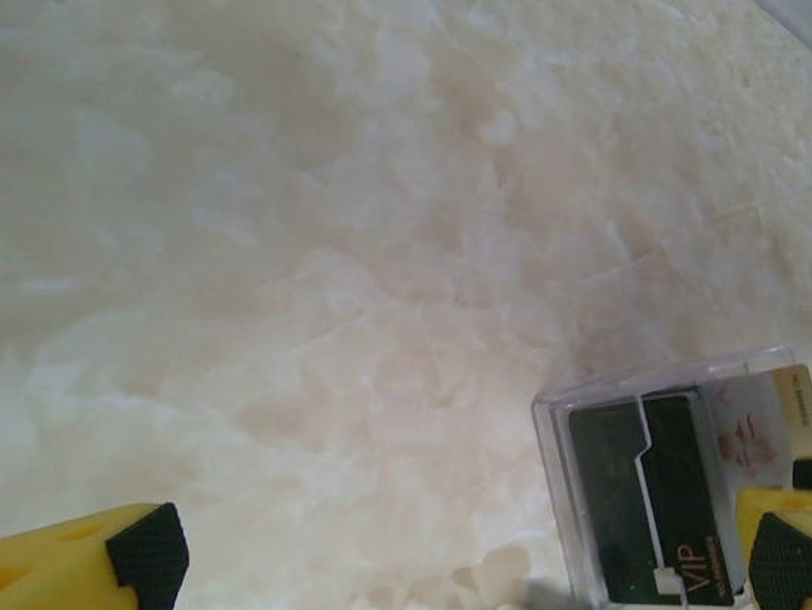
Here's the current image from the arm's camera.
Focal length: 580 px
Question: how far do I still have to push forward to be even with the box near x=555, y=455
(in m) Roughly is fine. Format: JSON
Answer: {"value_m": 0.15}

